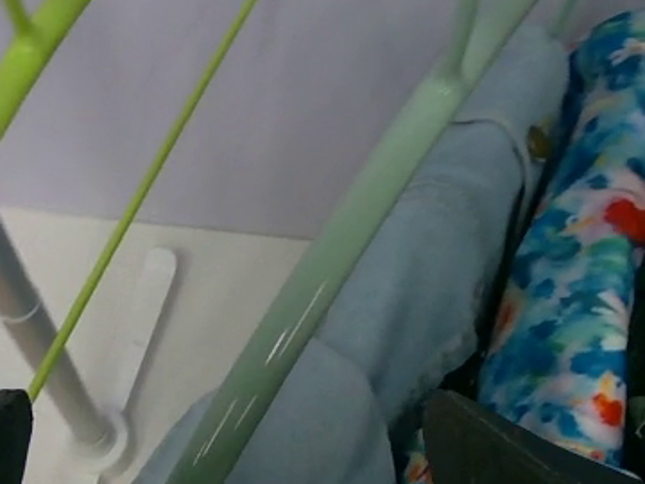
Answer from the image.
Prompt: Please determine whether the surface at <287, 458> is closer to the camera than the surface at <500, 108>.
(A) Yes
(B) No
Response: A

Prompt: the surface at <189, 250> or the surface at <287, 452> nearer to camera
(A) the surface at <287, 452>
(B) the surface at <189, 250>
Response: A

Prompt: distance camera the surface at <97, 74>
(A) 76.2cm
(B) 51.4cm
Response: B

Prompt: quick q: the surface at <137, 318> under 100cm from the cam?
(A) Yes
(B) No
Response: A

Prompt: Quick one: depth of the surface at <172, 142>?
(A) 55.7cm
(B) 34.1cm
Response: A

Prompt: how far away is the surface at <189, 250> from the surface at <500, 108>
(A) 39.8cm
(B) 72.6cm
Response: A

